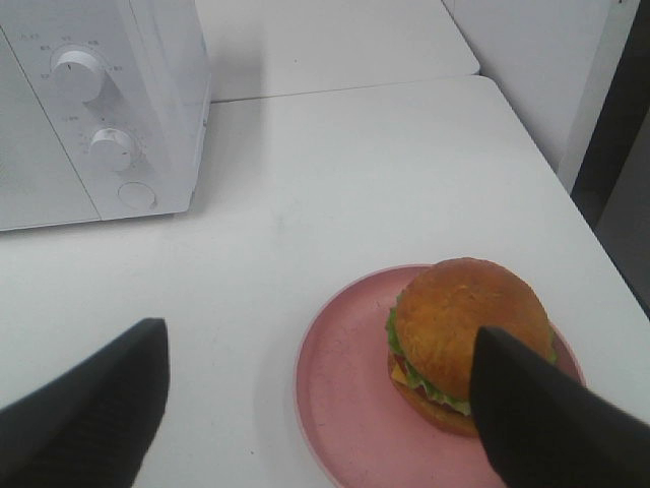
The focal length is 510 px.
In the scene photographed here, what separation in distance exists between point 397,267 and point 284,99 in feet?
1.175

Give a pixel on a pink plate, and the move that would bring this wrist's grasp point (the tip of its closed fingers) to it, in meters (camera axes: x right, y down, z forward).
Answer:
(341,391), offset (0.013, 0.098, 0.276)

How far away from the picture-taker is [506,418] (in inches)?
4.29

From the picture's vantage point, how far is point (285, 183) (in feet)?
1.917

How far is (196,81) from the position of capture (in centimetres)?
63.8

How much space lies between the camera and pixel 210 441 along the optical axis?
1.266 ft

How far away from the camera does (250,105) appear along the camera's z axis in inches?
27.97

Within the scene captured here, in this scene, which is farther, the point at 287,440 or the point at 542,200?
the point at 542,200

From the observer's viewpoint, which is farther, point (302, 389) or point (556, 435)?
point (302, 389)

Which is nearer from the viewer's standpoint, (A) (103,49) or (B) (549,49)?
(A) (103,49)

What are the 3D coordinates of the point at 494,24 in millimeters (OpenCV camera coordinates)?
(239, -284, 723)

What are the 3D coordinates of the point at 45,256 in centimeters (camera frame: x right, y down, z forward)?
(-30.1, 3.3, 55.2)

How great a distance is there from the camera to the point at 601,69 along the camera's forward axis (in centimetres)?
54.1

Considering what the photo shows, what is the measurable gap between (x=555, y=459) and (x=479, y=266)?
0.879ft

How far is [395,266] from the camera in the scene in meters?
0.450

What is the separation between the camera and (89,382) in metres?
0.090

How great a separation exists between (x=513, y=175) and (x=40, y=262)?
51.3 centimetres

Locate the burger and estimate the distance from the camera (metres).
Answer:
(457, 329), 0.317 metres

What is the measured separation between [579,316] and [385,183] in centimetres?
23.5
